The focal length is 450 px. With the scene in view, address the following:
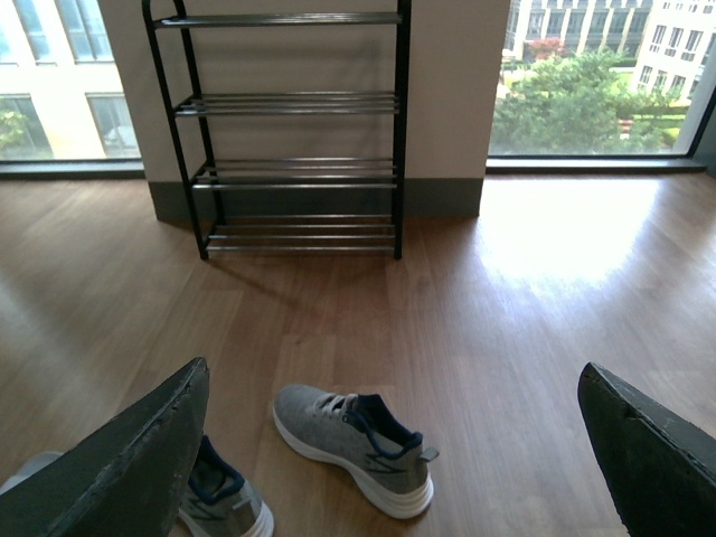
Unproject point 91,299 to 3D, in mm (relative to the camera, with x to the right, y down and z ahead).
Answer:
(-581, 55, 963)

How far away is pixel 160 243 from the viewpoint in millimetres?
1169

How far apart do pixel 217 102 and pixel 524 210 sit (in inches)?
35.15

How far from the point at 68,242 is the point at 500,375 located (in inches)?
44.29

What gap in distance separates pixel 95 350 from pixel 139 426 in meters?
0.887

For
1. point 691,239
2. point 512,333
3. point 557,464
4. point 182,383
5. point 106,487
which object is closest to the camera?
point 106,487

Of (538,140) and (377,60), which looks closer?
(377,60)

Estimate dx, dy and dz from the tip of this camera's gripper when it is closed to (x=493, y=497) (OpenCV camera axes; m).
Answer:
(0.175, 0.279, 0.496)

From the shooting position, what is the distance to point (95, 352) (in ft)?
2.703

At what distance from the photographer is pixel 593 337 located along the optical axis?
848 mm

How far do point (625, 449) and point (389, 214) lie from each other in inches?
47.80

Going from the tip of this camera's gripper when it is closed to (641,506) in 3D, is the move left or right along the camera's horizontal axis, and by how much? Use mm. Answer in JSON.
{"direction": "right", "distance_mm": 43}

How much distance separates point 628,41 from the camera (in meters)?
1.393

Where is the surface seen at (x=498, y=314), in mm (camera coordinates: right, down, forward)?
(285, 84, 907)

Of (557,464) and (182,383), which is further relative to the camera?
(557,464)

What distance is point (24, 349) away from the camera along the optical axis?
83.0 centimetres

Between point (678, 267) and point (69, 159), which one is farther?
point (69, 159)

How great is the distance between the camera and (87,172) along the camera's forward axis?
152.5 cm

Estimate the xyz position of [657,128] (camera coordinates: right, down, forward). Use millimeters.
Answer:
(1032, -503, 1522)

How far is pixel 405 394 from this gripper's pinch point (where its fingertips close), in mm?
667

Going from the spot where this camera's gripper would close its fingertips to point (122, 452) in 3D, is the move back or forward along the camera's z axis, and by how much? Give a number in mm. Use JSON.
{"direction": "back", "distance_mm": 32}

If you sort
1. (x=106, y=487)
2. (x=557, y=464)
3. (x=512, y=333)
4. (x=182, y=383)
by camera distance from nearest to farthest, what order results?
(x=106, y=487) < (x=182, y=383) < (x=557, y=464) < (x=512, y=333)

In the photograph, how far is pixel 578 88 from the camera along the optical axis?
1.470 metres

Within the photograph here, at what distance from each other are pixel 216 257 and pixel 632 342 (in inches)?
36.52

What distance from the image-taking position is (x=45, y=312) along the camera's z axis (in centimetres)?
92.2

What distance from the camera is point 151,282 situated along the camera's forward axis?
1.015 metres

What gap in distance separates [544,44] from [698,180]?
703 mm
